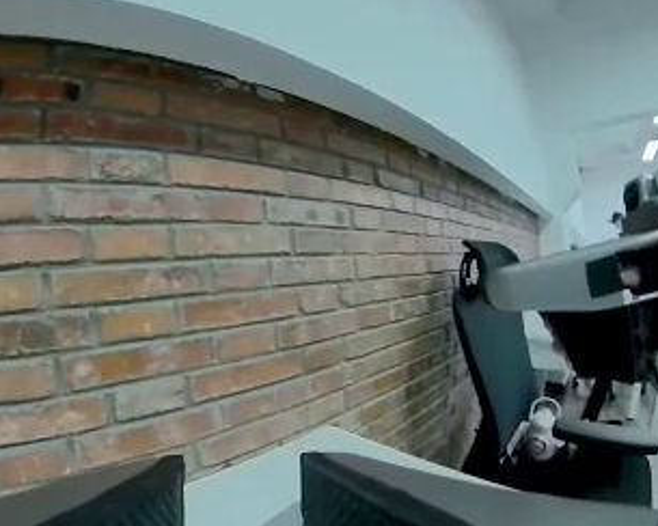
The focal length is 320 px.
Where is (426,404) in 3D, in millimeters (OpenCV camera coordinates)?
(310, 420, 956)

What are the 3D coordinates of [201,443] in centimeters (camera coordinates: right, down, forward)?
(-18.9, 28.4, 43.2)

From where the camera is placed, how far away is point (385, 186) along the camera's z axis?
859 millimetres

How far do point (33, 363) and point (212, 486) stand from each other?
322mm

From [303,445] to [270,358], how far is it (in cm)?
18.2

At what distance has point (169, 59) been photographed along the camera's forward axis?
452 mm

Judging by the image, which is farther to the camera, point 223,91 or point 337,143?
point 337,143

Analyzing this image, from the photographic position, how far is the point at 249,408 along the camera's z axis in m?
0.504

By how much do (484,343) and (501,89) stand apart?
1.204m

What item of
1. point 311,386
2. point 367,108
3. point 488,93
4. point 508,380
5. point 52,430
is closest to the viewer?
point 52,430

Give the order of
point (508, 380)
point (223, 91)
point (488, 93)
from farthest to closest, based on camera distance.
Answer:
point (488, 93), point (508, 380), point (223, 91)

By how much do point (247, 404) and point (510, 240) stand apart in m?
1.702

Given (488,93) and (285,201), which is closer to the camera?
(285,201)

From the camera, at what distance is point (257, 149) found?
571 mm

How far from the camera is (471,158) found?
1050mm

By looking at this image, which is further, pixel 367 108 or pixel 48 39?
pixel 367 108

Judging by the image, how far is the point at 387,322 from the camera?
817 millimetres

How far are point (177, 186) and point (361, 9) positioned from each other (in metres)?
0.560

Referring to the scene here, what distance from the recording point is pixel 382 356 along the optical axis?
31.32 inches

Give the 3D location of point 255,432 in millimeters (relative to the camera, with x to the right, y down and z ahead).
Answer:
(-117, 295, 509)

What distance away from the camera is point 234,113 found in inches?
21.29

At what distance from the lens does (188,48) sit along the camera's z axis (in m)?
0.404

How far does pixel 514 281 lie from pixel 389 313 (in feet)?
2.164
